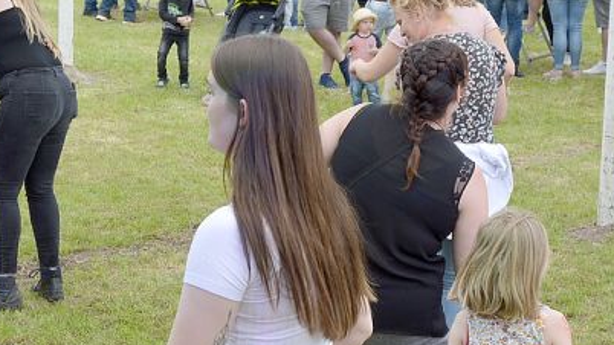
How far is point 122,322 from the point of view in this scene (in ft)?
21.8

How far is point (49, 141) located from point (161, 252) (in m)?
1.48

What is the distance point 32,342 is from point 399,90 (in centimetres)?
299

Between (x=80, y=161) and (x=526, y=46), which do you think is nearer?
(x=80, y=161)

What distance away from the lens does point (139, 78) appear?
12.8 metres

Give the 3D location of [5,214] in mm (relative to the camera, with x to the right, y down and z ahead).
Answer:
(-1466, 202, 6495)

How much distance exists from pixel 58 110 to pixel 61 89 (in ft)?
0.36

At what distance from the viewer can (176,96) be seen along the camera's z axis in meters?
12.0

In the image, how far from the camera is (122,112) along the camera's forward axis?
11.4 m

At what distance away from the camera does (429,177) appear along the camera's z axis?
3958 millimetres

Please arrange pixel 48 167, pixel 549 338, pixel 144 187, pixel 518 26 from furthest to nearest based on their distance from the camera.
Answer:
pixel 518 26 → pixel 144 187 → pixel 48 167 → pixel 549 338

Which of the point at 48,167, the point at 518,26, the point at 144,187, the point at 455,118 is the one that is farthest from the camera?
the point at 518,26

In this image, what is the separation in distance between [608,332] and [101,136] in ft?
17.0

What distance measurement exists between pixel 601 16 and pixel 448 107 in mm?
9704

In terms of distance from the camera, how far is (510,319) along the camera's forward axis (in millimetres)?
3740

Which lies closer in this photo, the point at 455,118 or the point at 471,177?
the point at 471,177

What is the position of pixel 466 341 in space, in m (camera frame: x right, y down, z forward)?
(0.46, 0.49, 3.80)

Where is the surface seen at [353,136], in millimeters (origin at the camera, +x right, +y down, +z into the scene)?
(144, -110, 4021)

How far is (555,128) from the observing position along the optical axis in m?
11.0

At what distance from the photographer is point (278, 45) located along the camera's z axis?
2.86 meters

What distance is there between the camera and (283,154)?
110 inches

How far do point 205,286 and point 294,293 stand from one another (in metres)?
0.21
